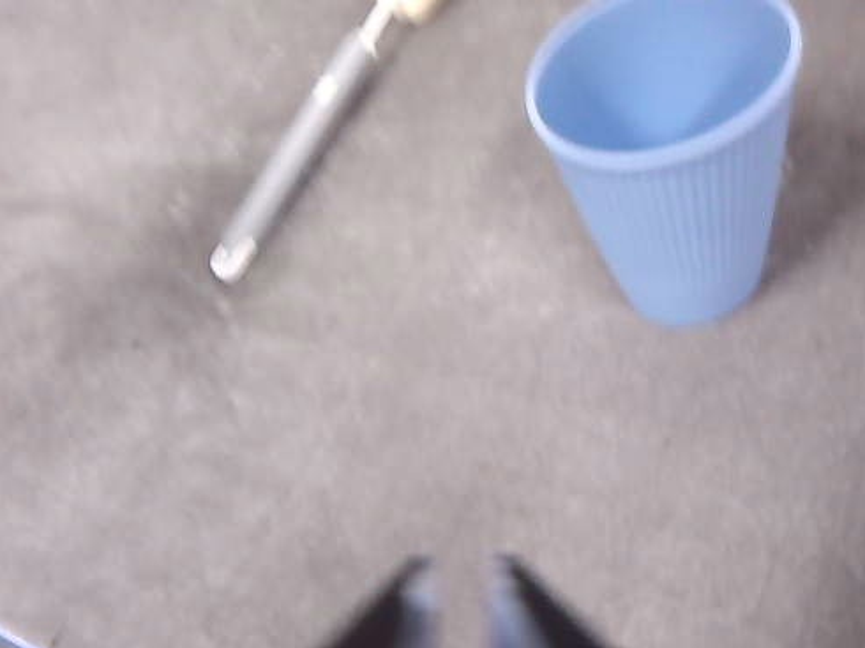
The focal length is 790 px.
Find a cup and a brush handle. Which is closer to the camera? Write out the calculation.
Cup: pixel (680, 168), depth ≈ 23.7 cm
Brush handle: pixel (300, 149), depth ≈ 45.2 cm
Comparison: 23.7 < 45.2
Answer: cup
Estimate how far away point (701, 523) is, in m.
0.28
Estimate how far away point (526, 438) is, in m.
0.32
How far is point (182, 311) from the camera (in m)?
0.43
